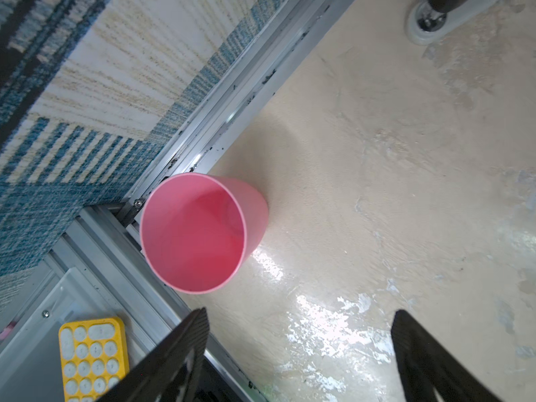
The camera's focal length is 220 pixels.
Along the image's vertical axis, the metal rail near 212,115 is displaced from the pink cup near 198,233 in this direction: up.
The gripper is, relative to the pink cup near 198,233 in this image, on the right.
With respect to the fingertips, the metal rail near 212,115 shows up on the left side of the frame.
